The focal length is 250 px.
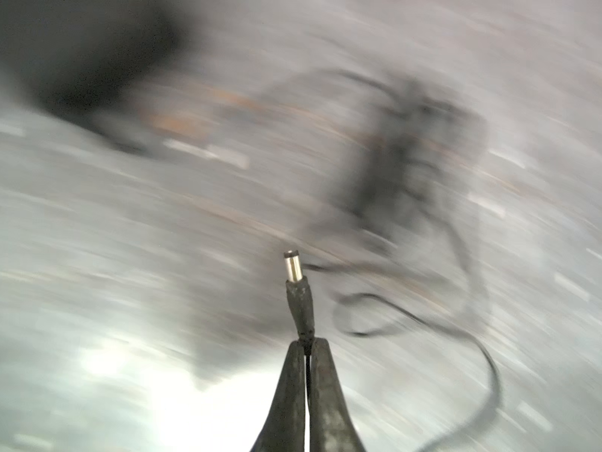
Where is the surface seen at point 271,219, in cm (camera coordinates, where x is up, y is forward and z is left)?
(0.3, 10.6, 1.2)

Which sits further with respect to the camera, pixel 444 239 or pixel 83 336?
pixel 444 239

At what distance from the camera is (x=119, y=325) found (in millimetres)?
100

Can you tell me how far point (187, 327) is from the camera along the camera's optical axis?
10.4 centimetres

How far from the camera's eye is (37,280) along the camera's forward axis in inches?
3.69

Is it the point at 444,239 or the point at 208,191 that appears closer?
the point at 208,191

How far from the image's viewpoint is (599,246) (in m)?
0.141

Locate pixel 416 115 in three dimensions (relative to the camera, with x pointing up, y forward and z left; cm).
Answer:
(4.8, 11.4, -5.4)

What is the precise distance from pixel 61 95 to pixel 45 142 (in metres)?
0.017

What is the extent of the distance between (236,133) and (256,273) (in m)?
0.054

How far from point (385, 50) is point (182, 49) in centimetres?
8.5

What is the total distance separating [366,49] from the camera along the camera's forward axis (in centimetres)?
10.8

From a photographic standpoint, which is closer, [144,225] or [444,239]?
[144,225]

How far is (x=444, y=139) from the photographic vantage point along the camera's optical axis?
11.8 centimetres

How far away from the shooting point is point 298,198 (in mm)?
107

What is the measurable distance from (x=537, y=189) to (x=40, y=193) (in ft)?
0.725

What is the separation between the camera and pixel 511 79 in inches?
4.81

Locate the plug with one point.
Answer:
(294, 269)
